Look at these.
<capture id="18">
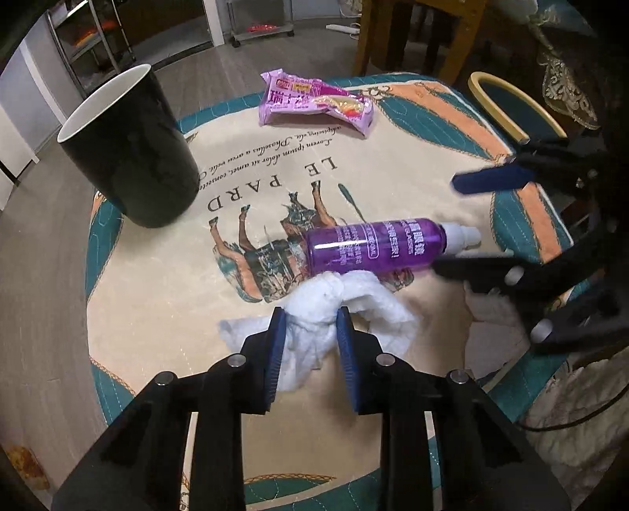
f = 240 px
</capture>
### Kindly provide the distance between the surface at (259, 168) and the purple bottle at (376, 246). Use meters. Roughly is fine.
0.12

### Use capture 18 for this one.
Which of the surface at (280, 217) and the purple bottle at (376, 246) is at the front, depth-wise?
purple bottle at (376, 246)

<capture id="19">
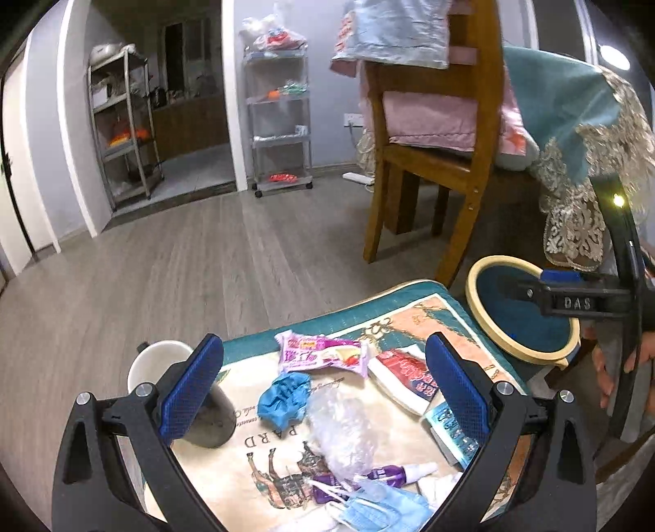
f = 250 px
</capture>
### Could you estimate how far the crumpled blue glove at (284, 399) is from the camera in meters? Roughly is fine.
0.24

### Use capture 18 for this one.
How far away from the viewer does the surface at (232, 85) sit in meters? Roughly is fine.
0.68

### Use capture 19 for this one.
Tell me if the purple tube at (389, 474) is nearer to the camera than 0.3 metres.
yes

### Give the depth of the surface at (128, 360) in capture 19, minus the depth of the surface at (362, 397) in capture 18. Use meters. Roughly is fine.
0.47

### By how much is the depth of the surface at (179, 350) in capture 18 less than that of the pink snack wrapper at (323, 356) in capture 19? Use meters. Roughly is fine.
0.17

